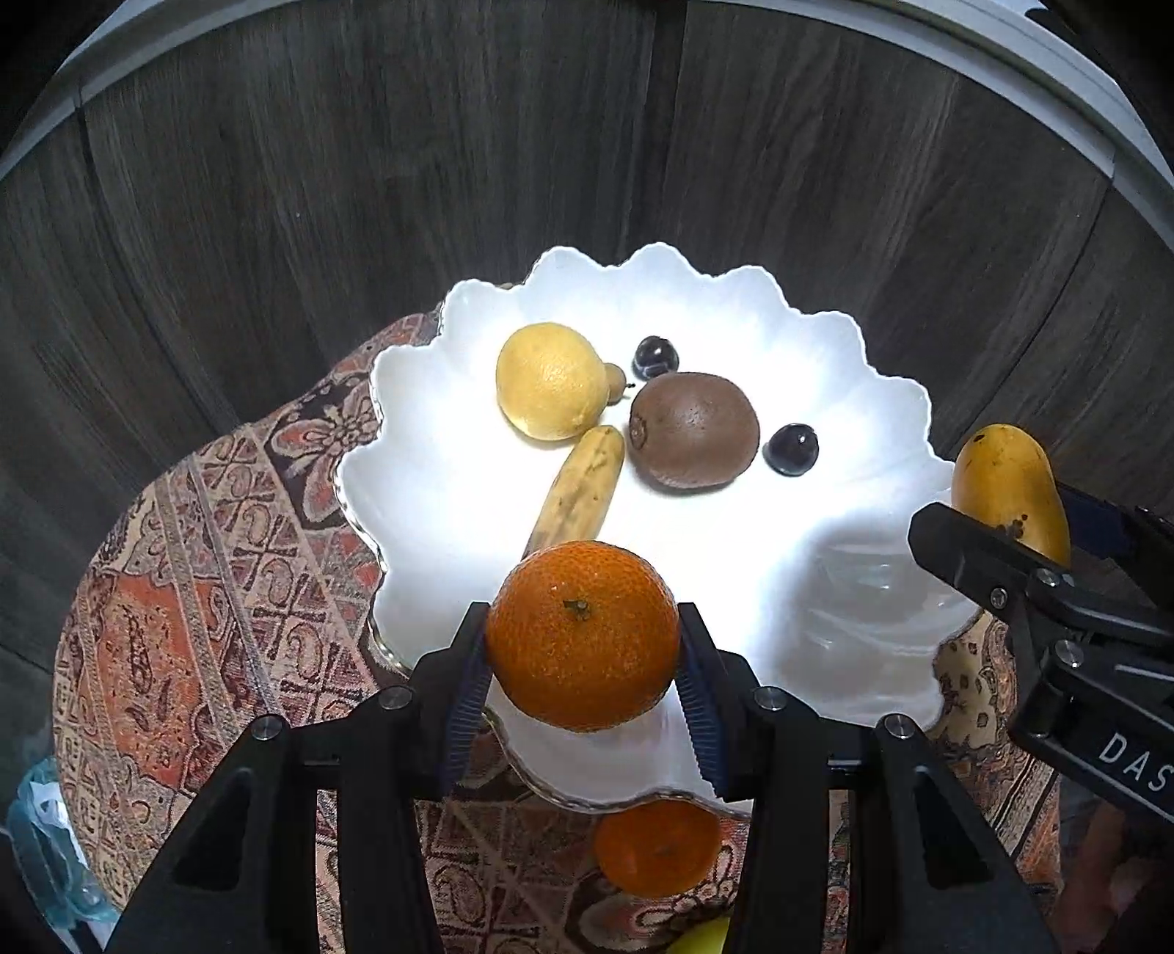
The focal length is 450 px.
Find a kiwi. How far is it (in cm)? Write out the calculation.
Location: (694, 430)
Endpoints: (694, 372), (694, 491)
Size in the image = 491 − 372 = 119 px
True size ≈ 5.5 cm
Distance from the camera = focal length × true size ÷ size in the image = 450 × 5.5 ÷ 119 = 20.8 cm
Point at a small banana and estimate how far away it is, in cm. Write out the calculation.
Location: (577, 487)
Endpoints: (551, 485), (607, 508)
Size in the image = √((607 − 551)² + (508 − 485)²) = 61 px
True size ≈ 2.5 cm
Distance from the camera = focal length × true size ÷ size in the image = 450 × 2.5 ÷ 61 = 18.4 cm
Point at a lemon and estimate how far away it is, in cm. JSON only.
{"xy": [551, 382], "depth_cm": 20.1}
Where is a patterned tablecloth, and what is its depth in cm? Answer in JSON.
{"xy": [205, 557], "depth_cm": 18.6}
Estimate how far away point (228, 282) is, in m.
0.21
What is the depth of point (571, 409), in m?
0.21
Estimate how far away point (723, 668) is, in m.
0.09
